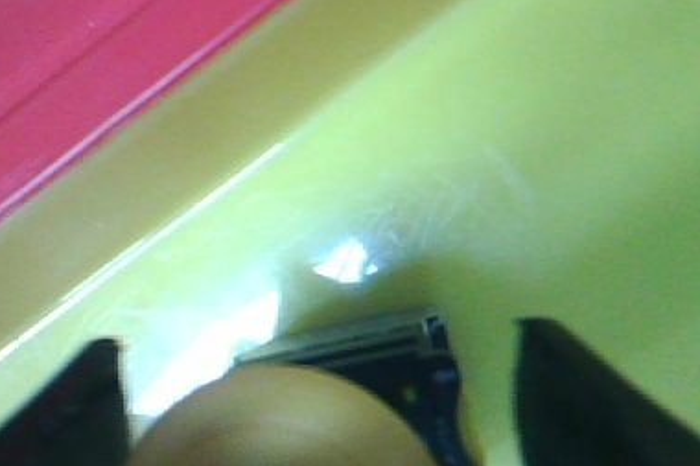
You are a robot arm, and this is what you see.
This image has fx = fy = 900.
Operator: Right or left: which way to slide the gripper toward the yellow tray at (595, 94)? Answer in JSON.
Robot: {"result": "right"}
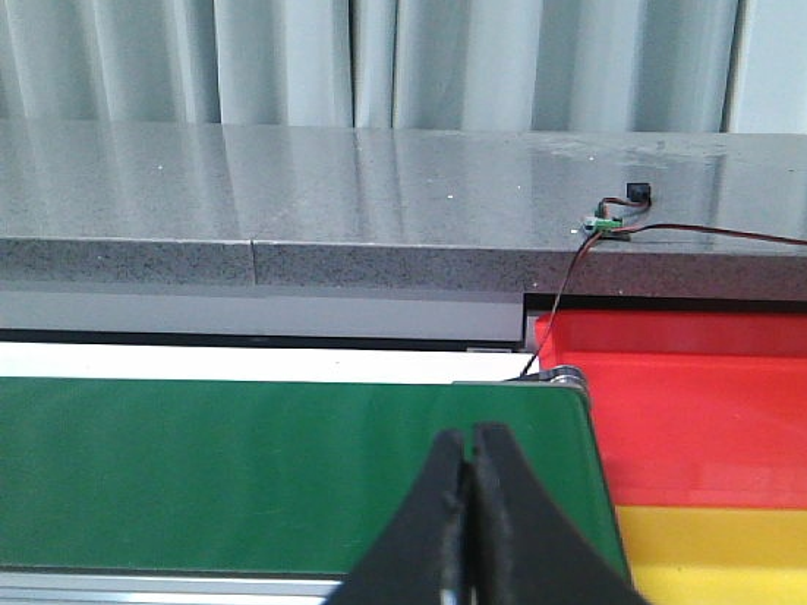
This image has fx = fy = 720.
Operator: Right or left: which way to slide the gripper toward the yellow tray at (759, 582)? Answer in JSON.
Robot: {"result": "right"}
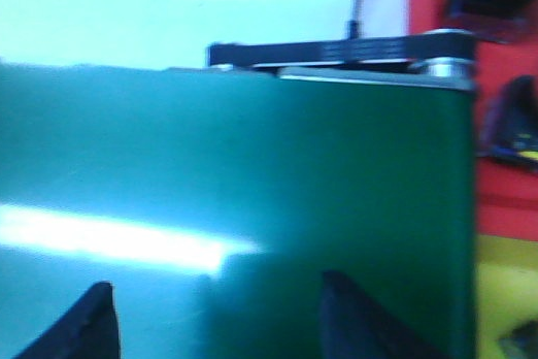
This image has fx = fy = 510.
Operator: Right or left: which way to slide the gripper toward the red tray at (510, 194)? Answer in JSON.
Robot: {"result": "right"}
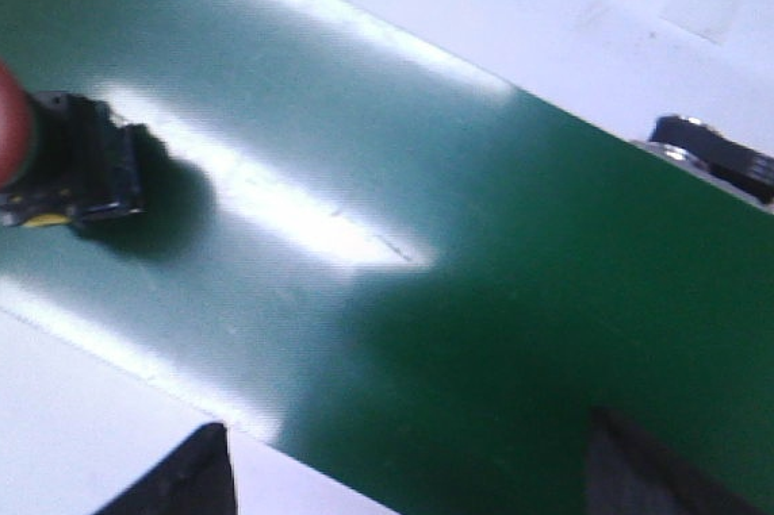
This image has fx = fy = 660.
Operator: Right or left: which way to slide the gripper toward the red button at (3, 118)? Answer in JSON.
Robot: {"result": "left"}
